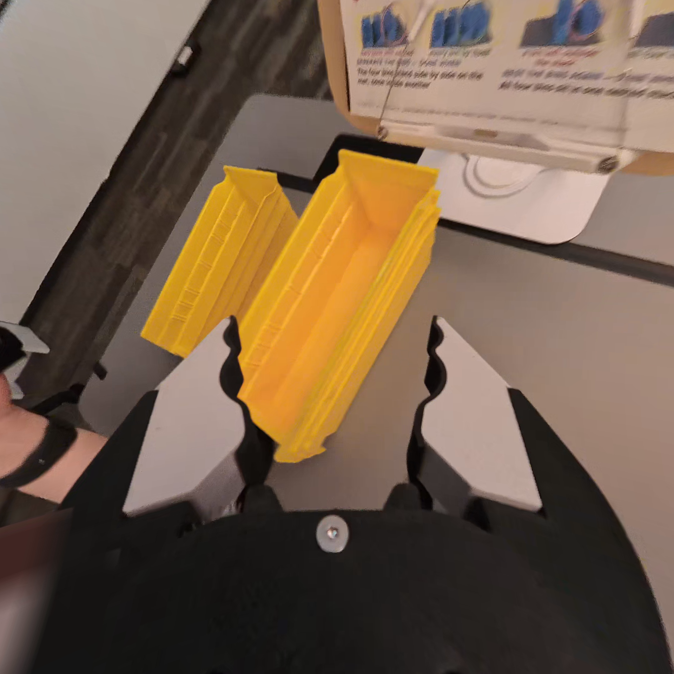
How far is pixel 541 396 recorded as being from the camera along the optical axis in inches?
12.00

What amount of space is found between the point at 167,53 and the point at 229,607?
10.769ft

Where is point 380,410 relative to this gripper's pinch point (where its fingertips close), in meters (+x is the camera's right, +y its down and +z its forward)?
(0.057, 0.107, 0.210)

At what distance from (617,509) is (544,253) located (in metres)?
0.270

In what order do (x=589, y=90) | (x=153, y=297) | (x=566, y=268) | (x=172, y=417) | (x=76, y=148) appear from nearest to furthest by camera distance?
(x=172, y=417) < (x=589, y=90) < (x=566, y=268) < (x=153, y=297) < (x=76, y=148)

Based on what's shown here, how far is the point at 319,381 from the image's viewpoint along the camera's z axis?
25.5cm

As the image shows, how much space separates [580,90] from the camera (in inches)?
7.76

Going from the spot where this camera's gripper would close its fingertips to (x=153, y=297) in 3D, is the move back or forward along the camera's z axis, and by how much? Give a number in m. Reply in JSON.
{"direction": "forward", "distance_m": 0.417}

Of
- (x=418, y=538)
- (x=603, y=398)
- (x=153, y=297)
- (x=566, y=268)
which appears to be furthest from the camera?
(x=153, y=297)

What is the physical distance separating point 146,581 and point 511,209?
0.447m

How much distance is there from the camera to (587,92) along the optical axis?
7.69 inches

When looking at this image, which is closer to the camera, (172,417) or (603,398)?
(172,417)

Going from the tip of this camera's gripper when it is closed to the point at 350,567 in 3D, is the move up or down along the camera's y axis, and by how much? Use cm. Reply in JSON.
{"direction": "down", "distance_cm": 5.1}

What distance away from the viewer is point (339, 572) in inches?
1.80

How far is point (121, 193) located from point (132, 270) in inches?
28.65

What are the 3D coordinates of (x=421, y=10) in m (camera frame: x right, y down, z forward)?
(0.063, -0.241, 0.209)

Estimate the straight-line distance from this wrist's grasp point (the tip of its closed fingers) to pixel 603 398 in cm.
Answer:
31.1

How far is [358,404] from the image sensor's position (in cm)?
37.4

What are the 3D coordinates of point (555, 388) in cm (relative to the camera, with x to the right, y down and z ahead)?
(23.4, 5.5, 30.2)

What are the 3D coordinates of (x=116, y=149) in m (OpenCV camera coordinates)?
(-1.657, -1.414, 2.127)

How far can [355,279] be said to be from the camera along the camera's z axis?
14.49 inches

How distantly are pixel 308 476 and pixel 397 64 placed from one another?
1.488 ft

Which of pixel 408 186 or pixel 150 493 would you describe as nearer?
pixel 150 493

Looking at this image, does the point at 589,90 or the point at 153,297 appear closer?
the point at 589,90

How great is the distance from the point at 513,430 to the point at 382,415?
29.7 centimetres

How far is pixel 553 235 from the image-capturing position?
1.093ft

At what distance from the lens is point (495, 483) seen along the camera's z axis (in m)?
0.062
